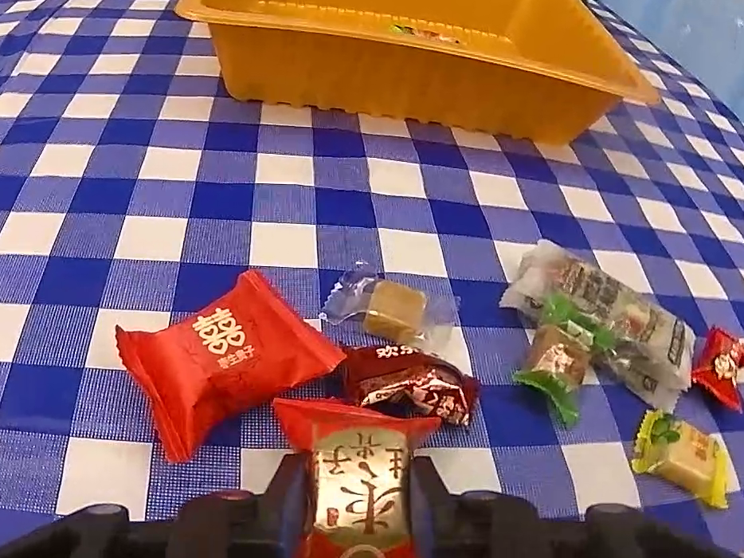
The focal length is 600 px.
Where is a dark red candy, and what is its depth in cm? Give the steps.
Location: (413, 386)
Opposite edges: (341, 366), (476, 400)
Span in the image = √((476 - 341)² + (400 - 366)²) = 139 px
Physical span ≈ 4.7 cm
Depth = focal length × physical span / span in the image = 600 × 4.7 / 139 = 20.3 cm
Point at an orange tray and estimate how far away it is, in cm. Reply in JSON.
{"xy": [423, 86], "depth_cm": 30.7}
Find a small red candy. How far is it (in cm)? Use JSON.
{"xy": [722, 367], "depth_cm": 22.4}
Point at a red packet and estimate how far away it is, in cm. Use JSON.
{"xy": [225, 358], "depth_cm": 17.3}
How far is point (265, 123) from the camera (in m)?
0.31
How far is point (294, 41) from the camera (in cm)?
27.5
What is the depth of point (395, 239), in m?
0.26
